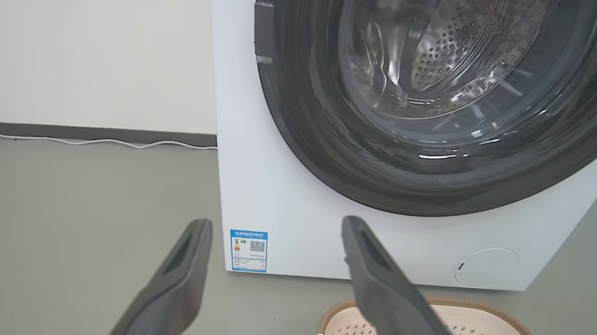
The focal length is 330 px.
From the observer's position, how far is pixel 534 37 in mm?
410

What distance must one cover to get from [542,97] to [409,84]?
170 millimetres

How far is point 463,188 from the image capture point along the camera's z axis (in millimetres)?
464

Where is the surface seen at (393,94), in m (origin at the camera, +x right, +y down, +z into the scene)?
(0.125, -0.096, 0.452)

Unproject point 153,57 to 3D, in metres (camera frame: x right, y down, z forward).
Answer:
(-0.415, -0.313, 0.943)

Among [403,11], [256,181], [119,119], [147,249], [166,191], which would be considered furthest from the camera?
[119,119]

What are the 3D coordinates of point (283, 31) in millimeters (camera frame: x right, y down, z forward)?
(-18, -149, 374)

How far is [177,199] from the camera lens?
793 mm

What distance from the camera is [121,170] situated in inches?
34.36

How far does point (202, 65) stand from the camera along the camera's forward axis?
94.9 centimetres

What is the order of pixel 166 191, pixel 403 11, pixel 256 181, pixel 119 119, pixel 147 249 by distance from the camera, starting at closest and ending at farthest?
pixel 403 11
pixel 256 181
pixel 147 249
pixel 166 191
pixel 119 119

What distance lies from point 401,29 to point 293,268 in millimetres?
430

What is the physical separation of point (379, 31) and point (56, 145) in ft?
3.24

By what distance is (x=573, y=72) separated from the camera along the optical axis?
1.350 feet

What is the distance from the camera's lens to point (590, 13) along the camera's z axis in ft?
1.23

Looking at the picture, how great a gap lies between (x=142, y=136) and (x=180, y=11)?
1.348 ft

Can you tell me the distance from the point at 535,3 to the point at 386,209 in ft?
0.98

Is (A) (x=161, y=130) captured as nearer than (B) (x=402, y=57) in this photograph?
No

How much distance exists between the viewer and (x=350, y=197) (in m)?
0.48

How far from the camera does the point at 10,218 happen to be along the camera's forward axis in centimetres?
65.5

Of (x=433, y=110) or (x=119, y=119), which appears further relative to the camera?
(x=119, y=119)

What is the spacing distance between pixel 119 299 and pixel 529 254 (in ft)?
2.36
